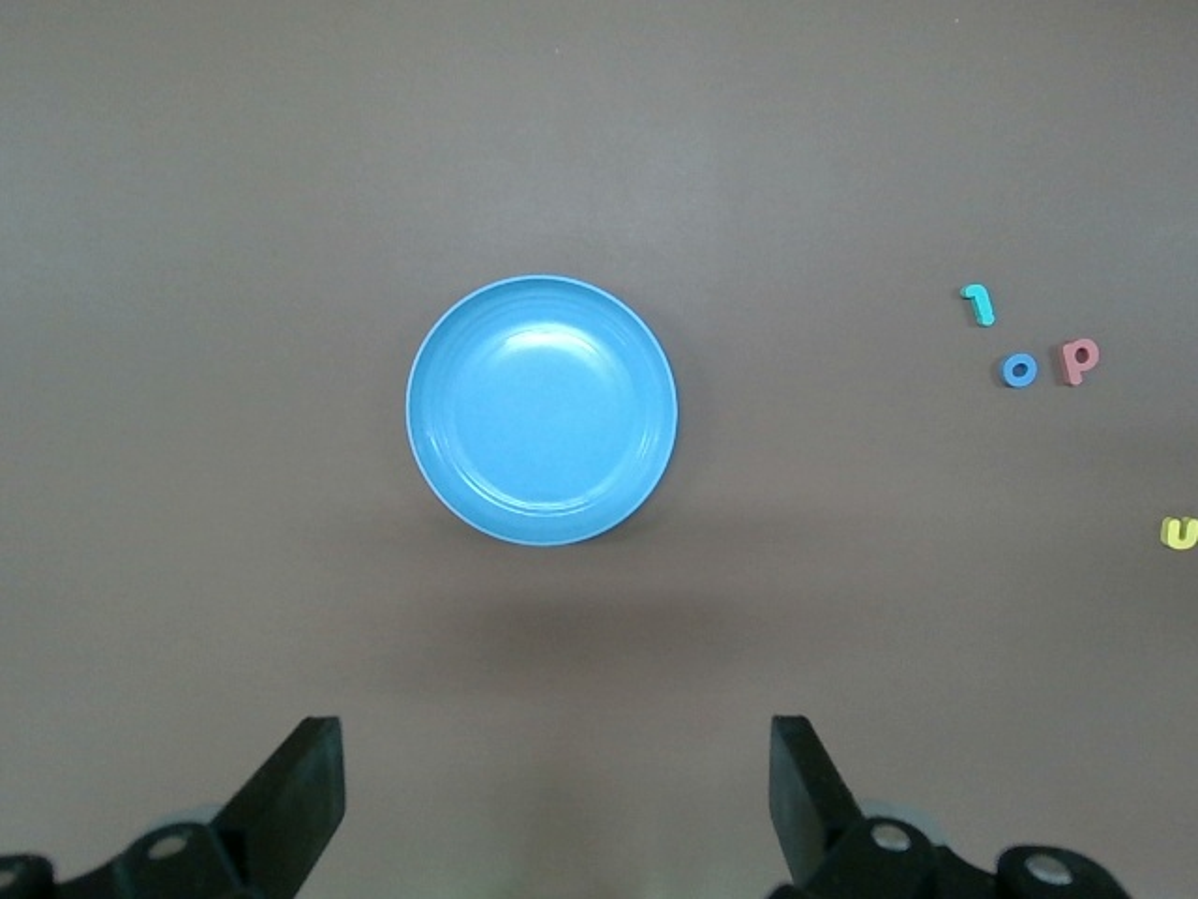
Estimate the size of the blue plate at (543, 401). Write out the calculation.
Actual size ≈ 19.7 cm
Opposite edges: (407, 410), (676, 410)
Size in pixels = 676 - 407 = 269 px
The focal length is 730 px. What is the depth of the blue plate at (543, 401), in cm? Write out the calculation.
Distance = focal length × actual size / size in pixels = 730 × 19.7 / 269 = 53.5 cm
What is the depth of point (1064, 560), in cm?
56.6
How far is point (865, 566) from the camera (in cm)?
56.8
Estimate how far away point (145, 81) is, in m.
0.519
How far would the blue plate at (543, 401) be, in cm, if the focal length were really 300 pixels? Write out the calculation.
Distance = focal length × actual size / size in pixels = 300 × 19.7 / 269 = 22.0 cm
